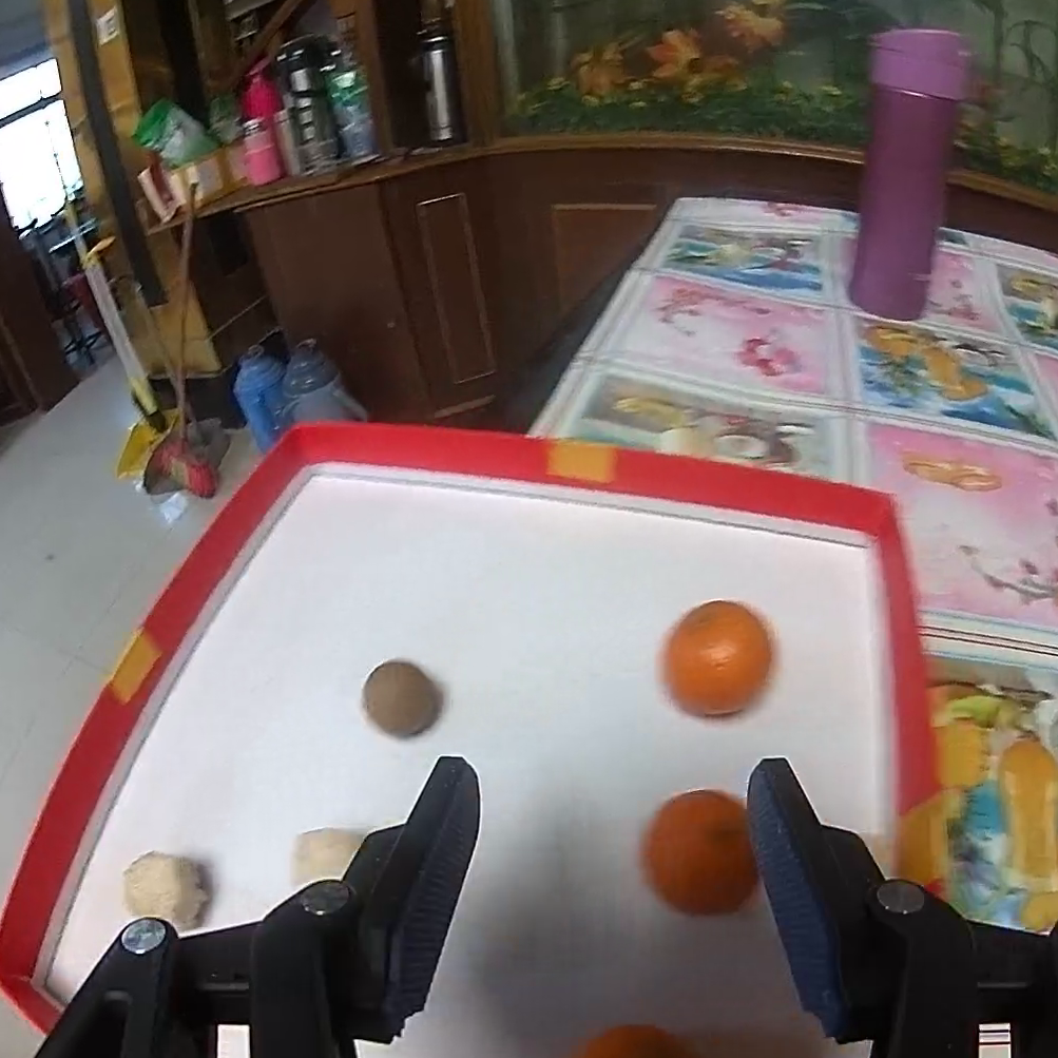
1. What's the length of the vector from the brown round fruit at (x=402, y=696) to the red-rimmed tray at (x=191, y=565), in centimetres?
10.9 cm or so.
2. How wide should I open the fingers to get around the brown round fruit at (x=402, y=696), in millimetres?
Just about 25 mm.
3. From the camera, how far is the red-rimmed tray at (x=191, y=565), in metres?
Somewhere near 0.210 m.
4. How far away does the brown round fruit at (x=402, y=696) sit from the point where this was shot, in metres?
About 0.185 m.
